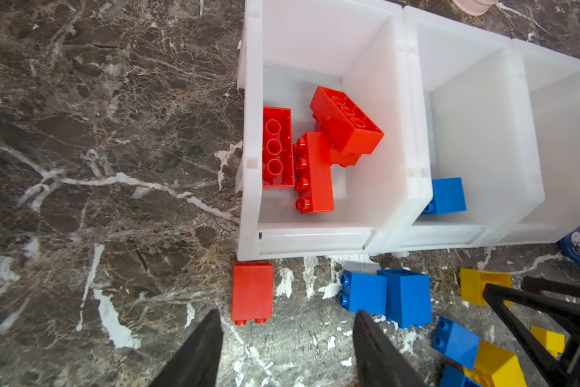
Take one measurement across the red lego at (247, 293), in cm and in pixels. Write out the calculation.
Physical size ≈ 3.1 cm
Edge pixels: (232, 293), (272, 294)
Size in pixels = √((272 − 232)² + (294 − 293)²) = 40 px
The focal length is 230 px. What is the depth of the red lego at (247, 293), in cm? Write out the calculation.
Depth = focal length × physical size ÷ size in pixels = 230 × 3.1 ÷ 40 = 17.8 cm
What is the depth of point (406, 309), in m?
0.201
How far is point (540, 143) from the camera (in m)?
0.273
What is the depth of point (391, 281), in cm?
21.3
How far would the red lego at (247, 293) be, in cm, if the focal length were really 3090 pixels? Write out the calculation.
Depth = focal length × physical size ÷ size in pixels = 3090 × 3.1 ÷ 40 = 239.5 cm
